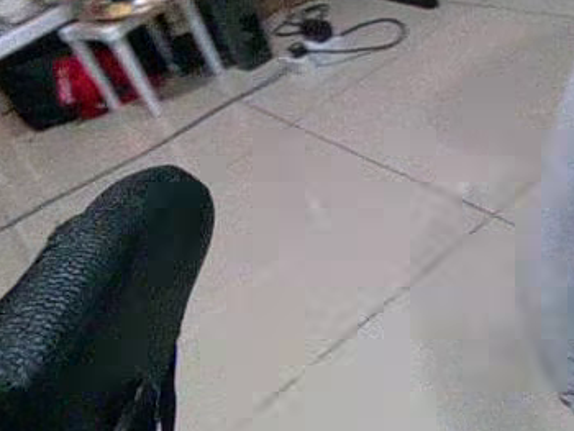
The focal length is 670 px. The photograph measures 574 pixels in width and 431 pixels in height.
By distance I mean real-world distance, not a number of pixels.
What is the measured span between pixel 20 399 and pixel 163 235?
23mm

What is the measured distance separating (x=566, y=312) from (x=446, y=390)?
0.180 m

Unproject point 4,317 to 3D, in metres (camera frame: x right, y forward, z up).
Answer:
(-0.027, 0.068, -0.009)

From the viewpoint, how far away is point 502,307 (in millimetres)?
795

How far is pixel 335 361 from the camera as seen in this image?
83.9 cm

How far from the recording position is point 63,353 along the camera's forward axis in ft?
0.221

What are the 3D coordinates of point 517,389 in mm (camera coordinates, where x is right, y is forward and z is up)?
(246, 705, -186)

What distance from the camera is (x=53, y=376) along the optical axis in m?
0.066

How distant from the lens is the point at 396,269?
0.916 meters

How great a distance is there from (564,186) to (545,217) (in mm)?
54

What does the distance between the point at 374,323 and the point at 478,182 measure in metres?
0.286

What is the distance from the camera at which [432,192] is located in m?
1.010

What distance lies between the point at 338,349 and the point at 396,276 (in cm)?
13.1

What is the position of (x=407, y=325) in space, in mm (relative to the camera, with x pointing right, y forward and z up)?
(152, 834, -137)

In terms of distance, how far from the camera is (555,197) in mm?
614

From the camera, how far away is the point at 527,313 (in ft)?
2.529

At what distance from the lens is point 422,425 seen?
0.720 metres

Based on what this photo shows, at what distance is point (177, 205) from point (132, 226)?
1.3cm
